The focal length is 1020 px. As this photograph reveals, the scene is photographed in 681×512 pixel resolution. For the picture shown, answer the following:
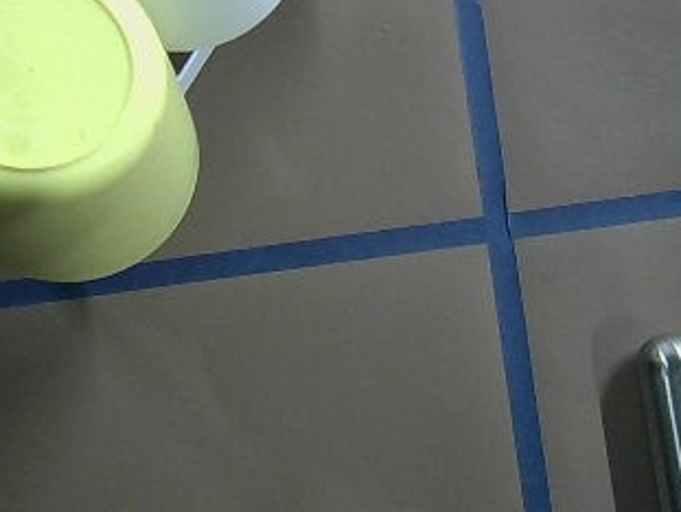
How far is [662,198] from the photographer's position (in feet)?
1.207

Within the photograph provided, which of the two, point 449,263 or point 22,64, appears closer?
point 22,64

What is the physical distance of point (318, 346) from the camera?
0.371 meters

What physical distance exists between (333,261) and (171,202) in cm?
11.1

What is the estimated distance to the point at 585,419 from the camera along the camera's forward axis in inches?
14.36

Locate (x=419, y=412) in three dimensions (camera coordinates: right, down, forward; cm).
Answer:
(2.9, 5.7, 36.8)

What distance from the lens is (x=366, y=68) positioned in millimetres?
375

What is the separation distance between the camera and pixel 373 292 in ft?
1.218

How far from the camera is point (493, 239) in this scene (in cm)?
37.0

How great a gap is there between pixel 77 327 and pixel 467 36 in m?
0.178

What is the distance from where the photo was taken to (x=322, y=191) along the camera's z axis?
14.73 inches

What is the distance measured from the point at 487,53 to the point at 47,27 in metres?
0.192

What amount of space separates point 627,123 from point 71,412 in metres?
0.229

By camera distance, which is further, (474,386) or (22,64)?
(474,386)

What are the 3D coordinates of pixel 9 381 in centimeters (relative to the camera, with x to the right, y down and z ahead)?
(-12.0, 4.6, 37.7)

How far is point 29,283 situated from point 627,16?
240 mm

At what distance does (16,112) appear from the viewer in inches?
8.68

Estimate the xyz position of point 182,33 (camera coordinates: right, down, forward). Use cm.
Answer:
(-4.3, -6.1, 28.4)

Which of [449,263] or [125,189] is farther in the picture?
[449,263]

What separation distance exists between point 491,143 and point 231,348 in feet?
0.398

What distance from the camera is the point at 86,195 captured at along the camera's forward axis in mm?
227
